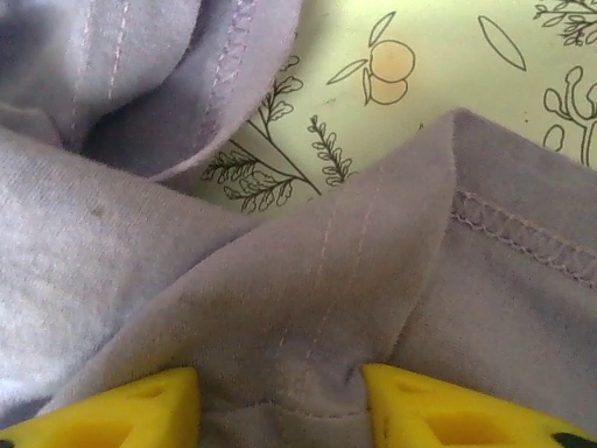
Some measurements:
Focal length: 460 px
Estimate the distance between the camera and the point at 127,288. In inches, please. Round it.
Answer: 3
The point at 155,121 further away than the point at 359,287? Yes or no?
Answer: yes
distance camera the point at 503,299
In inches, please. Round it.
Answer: 3
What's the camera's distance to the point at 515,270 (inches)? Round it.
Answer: 3
